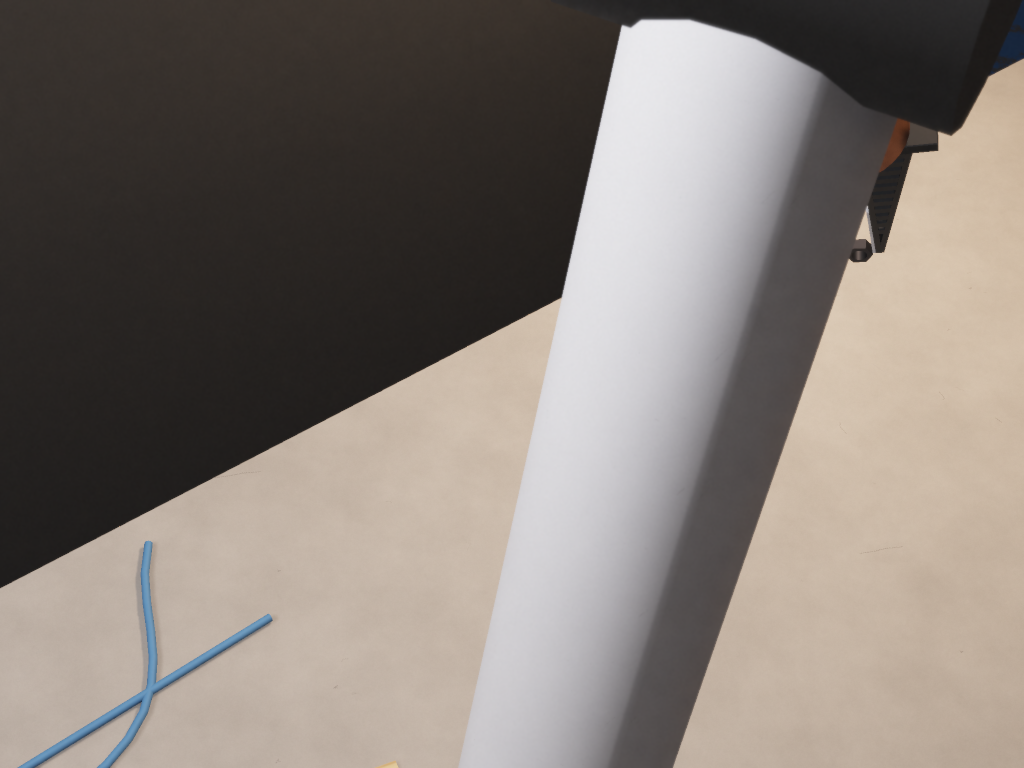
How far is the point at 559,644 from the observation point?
0.478 m

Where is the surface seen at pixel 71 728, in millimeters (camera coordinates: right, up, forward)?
(-261, -204, 843)

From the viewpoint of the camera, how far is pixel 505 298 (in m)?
1.556

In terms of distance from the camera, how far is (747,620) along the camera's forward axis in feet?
3.048

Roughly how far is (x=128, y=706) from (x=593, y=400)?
52.8cm

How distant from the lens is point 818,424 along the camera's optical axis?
1058 mm

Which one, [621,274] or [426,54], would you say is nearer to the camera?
[621,274]

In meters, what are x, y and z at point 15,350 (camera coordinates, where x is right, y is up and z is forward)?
(-0.400, 0.027, 1.144)

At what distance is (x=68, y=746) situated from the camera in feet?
2.729

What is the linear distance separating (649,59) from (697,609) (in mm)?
185

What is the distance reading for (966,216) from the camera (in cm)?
124.6

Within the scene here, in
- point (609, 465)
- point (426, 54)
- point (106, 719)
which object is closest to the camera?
point (609, 465)

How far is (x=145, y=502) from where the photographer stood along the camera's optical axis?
1.364m

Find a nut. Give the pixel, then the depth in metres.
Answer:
(861, 251), 0.809 metres

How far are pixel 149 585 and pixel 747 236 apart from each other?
630mm

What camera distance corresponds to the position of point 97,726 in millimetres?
840

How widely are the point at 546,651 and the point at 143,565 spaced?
0.507 meters

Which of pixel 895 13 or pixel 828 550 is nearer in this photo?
pixel 895 13
